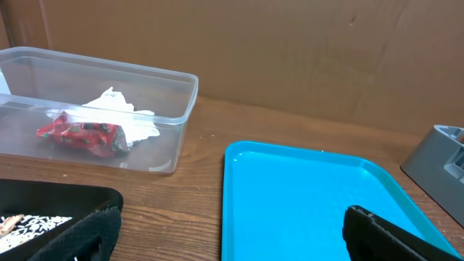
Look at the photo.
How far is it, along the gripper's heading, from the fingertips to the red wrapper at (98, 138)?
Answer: roughly 0.201 m
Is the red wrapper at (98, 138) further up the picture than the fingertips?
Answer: yes
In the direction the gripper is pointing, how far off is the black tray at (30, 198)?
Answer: roughly 0.116 m
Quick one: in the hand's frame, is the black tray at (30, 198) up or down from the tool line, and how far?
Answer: down: 0.097 m
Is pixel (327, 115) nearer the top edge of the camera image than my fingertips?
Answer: yes
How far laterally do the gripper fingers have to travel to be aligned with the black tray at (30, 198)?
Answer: left: 0.211 m
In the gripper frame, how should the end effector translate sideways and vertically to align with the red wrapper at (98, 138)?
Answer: left: 0.176 m / down: 0.071 m
